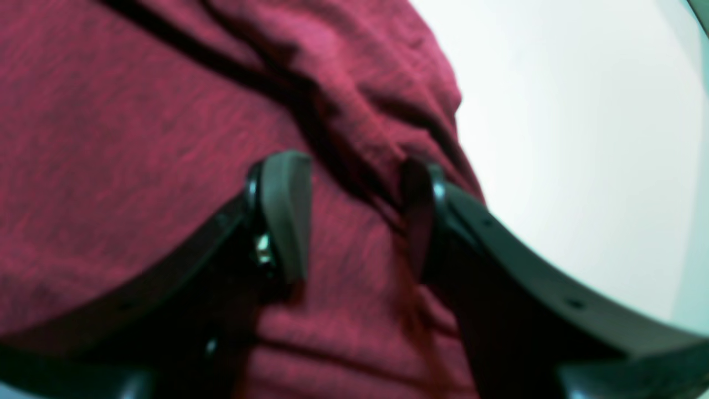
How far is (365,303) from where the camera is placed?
111mm

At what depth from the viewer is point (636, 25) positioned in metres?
0.235

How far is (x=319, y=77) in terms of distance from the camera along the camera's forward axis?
107 mm

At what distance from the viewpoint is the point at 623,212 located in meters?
0.198

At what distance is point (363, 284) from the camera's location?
0.367 ft

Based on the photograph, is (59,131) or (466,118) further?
(466,118)

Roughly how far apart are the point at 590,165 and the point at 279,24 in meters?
0.198

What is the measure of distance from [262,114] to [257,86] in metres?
0.011

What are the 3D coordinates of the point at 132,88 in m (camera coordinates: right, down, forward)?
(-0.075, -0.037, 0.102)

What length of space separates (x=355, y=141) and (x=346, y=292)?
5.5 cm

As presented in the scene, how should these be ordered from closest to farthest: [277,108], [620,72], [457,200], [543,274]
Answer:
[543,274]
[457,200]
[277,108]
[620,72]

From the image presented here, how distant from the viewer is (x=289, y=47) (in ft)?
0.352

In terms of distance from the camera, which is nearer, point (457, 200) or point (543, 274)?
point (543, 274)

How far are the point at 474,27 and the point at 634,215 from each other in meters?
0.166

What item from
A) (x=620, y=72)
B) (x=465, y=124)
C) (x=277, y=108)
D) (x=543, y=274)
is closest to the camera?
(x=543, y=274)

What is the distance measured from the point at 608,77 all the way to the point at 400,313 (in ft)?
0.743

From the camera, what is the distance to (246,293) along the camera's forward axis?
0.282 ft

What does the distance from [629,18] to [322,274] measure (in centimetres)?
30.6

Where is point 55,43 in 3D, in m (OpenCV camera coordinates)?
(-0.101, -0.053, 0.100)

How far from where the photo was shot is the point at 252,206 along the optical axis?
0.083 m

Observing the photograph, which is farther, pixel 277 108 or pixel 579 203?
pixel 579 203

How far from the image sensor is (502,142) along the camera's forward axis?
0.538 ft

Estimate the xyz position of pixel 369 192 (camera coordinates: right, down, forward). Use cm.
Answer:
(0.5, -0.3, 11.9)
